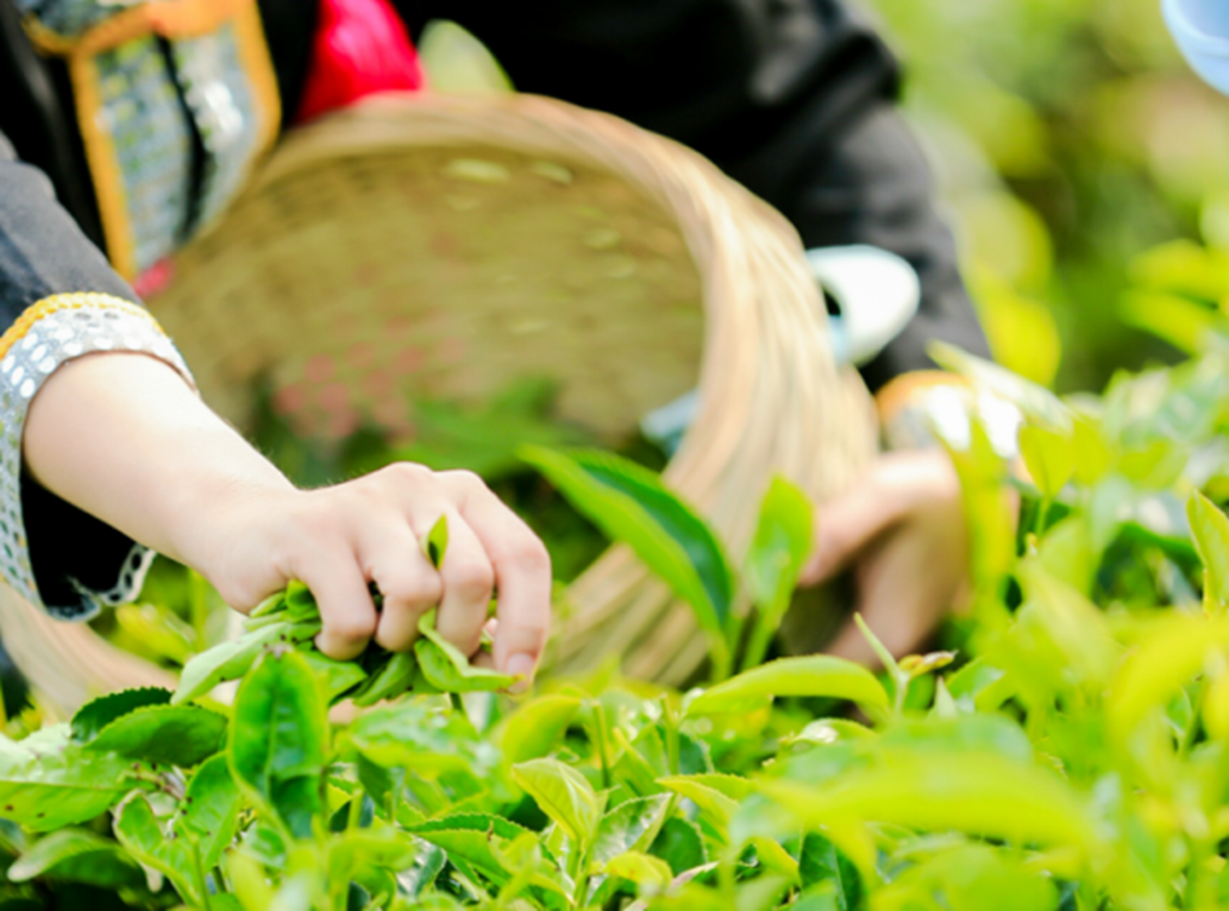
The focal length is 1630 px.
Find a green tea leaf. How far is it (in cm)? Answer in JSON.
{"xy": [945, 798], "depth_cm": 44.6}
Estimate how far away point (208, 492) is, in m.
0.64
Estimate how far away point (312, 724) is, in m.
0.55
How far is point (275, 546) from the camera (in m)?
0.60
